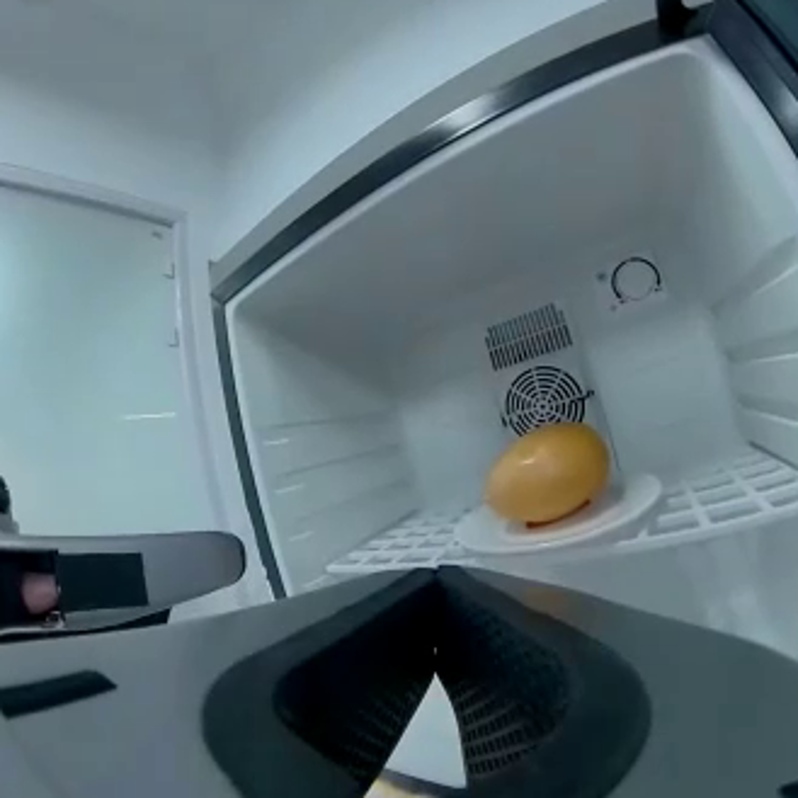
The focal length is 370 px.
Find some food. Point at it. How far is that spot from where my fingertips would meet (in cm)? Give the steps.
Where the fingertips would meet: pixel (422, 559), depth ~ 10.7 cm
Food: pixel (551, 471), depth ~ 22.9 cm
Ahead = object depth - fingertip depth = 22.9 - 10.7 = 12.2 cm
Right of the fingertips ~ 7.6 cm
Down from the fingertips ~ 0.2 cm
Distance = sqrt(ahead**2 + right**2 + down**2) = sqrt(12.2**2 + 7.6**2 + 0.2**2) = 14.4 cm
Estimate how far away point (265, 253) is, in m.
0.258
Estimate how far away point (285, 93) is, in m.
1.465
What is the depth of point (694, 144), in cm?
17.3
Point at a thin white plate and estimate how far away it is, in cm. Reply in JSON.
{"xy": [520, 537], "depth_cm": 23.5}
